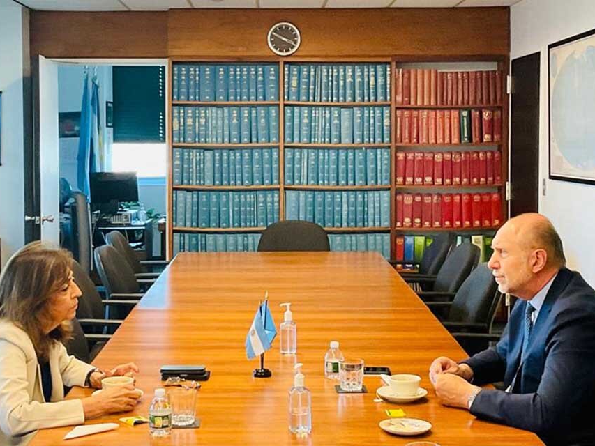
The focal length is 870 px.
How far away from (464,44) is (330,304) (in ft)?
12.0

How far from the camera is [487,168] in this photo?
7.10 m

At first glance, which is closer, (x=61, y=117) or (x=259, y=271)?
(x=259, y=271)

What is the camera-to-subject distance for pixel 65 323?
2.79 m

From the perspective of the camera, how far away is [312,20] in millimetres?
6851

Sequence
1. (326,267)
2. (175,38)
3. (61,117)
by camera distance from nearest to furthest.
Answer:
(326,267) → (175,38) → (61,117)

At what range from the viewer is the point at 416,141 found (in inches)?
279

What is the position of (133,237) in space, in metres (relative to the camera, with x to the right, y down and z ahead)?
(-1.90, 0.17, 10.12)

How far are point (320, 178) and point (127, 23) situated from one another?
79.1 inches

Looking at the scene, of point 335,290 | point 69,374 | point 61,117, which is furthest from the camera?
point 61,117

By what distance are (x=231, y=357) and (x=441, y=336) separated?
82 centimetres

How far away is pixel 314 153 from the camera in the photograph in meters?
7.10

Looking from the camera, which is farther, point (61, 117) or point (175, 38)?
point (61, 117)

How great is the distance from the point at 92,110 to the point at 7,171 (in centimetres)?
352

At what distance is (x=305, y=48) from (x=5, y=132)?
2487 millimetres

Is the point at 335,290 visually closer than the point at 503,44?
Yes

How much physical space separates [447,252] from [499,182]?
1817mm

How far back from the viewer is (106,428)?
2241mm

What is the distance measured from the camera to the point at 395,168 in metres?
7.09

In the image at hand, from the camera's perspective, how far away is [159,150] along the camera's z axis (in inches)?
450

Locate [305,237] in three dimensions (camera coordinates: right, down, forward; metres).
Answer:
(0.05, 0.10, 6.08)

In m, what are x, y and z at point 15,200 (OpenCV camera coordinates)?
(-2.26, -0.18, 7.02)

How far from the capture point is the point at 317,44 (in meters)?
6.87
